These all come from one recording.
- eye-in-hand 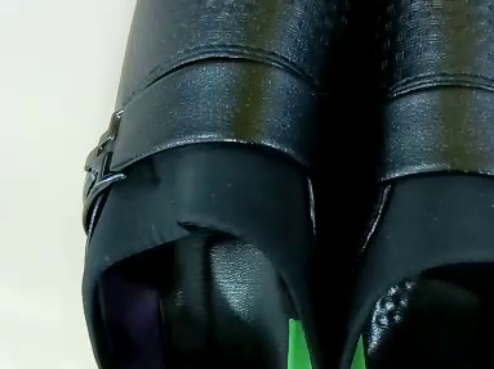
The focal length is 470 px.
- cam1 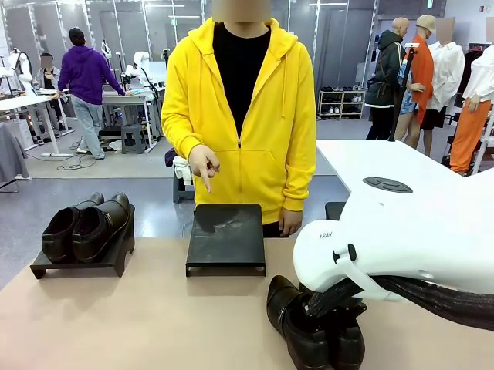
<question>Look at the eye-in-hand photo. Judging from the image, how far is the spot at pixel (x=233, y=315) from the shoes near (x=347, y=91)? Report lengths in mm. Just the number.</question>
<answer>68</answer>
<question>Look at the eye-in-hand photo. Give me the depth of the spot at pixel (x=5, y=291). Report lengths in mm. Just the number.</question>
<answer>240</answer>
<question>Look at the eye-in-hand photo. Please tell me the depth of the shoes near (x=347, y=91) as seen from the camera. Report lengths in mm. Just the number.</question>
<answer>113</answer>
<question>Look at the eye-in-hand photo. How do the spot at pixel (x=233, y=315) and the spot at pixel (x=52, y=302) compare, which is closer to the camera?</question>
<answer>spot at pixel (x=233, y=315)</answer>
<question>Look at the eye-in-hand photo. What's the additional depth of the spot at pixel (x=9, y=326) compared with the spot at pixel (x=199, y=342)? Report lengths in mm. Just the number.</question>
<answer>114</answer>
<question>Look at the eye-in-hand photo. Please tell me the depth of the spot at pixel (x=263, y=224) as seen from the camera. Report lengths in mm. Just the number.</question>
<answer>92</answer>
